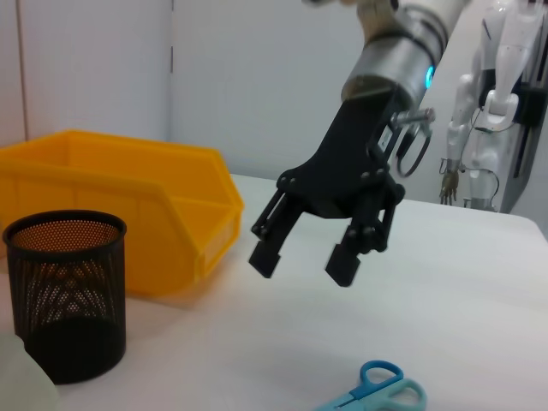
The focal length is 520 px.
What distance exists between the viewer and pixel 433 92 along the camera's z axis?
2611mm

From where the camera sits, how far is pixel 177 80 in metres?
0.92

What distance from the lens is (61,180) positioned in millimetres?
469

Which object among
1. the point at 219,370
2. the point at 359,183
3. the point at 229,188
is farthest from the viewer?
the point at 229,188

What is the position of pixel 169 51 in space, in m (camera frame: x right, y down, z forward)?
(-0.168, -0.266, 0.895)

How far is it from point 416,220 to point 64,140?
486mm

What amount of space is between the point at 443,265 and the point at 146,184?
36.9 cm

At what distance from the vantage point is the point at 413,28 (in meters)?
0.41

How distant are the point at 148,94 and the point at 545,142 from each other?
1.62 meters

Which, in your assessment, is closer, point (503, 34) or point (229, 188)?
point (229, 188)

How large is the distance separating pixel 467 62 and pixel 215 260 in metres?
2.37

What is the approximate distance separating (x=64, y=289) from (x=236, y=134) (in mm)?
604

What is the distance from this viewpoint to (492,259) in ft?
2.13

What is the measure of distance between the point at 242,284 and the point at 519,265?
1.137ft

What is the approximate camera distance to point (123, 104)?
2.497ft

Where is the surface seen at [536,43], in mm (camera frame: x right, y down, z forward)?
(960, -590, 1885)

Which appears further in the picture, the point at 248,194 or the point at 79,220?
the point at 248,194

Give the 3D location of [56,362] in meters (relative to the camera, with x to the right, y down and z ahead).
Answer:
(-0.149, 0.109, 0.369)

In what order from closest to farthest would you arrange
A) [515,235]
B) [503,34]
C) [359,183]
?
[359,183] < [515,235] < [503,34]

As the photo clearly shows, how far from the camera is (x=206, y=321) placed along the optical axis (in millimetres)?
470

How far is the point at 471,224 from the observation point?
2.498 feet

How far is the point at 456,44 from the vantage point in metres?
2.52

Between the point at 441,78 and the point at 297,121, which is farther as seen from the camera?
the point at 441,78
